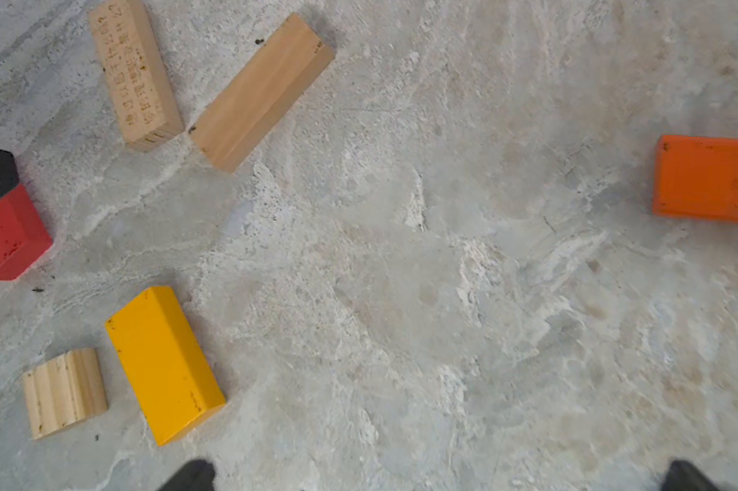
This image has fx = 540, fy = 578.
Prompt: Measure longest side of the yellow block @ x=149, y=329. Answer in inches. Format: JSON
Response: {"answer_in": 2.4}

Prompt: is the yellow block @ x=149, y=329 thinner than 3 inches across
Format: JSON
Response: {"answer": true}

